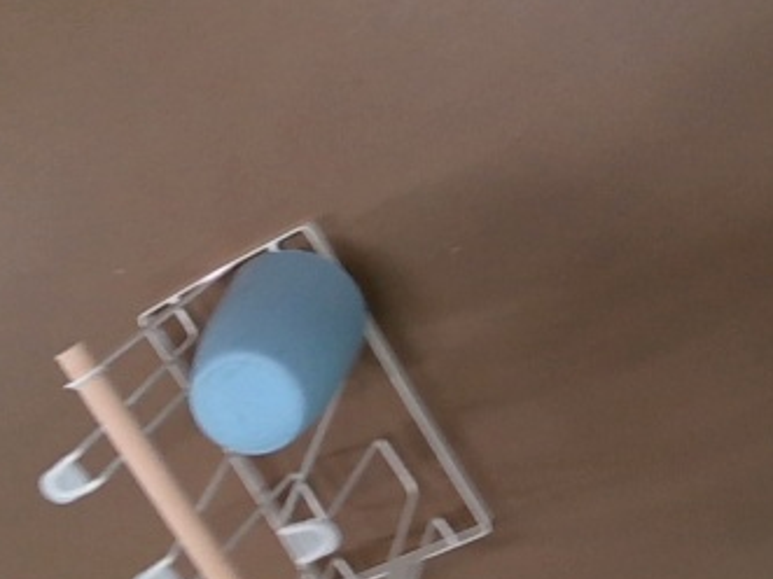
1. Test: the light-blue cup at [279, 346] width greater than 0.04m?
yes
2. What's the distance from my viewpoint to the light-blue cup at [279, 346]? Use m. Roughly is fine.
From the viewpoint of this photo, the light-blue cup at [279, 346] is 0.41m away.
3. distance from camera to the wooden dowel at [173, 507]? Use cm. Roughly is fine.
Relative to the camera, the wooden dowel at [173, 507] sits at a depth of 39cm.
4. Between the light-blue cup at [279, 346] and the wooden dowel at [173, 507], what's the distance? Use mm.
Taking depth into account, the light-blue cup at [279, 346] and the wooden dowel at [173, 507] are 83mm apart.
